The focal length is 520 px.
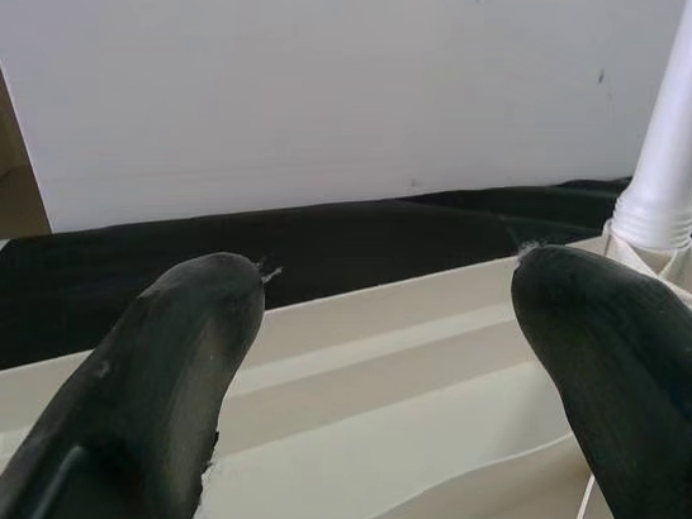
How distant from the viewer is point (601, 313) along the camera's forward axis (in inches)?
2.86

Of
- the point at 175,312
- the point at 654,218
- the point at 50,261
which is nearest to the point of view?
the point at 175,312

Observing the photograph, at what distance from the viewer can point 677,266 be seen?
1.012 feet

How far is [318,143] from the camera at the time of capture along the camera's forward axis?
1.675 ft

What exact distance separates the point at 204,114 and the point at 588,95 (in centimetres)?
41.0

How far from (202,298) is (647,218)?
30.2 centimetres

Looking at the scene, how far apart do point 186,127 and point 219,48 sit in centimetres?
7.8

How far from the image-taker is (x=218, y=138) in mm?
488

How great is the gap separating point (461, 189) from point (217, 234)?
0.885ft

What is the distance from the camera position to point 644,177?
304 millimetres

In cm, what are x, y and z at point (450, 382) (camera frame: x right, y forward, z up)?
(6.0, 29.7, -7.1)

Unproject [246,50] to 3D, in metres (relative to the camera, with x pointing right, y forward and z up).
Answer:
(-0.089, 0.456, 0.188)

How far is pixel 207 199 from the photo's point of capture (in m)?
0.513

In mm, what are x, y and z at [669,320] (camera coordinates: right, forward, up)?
(42, 66, -8)

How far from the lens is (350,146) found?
1.703 feet

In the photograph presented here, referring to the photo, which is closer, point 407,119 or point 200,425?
point 200,425

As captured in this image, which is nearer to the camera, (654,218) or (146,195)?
(654,218)

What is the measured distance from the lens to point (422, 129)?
52.9cm

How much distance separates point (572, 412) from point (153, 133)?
1.527ft

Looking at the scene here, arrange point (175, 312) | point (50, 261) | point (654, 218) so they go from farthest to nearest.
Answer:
point (50, 261) → point (654, 218) → point (175, 312)

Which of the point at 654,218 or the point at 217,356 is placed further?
the point at 654,218

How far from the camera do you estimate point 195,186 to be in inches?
19.86
